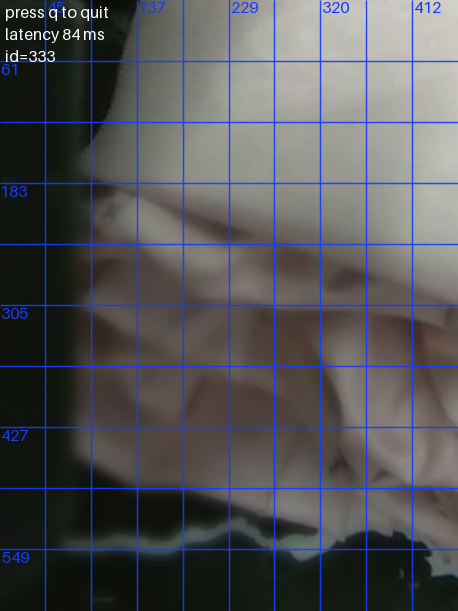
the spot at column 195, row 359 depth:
9.2 cm
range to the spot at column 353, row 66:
6.5 cm
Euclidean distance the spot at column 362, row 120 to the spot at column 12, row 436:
3.6 cm
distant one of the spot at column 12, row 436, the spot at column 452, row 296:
The spot at column 452, row 296
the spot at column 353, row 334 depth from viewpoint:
7.9 cm
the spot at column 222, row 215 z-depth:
6.6 cm
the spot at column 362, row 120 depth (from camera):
6.4 cm
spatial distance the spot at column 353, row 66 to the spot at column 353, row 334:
2.3 cm
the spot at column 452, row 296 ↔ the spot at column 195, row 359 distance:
3.6 cm
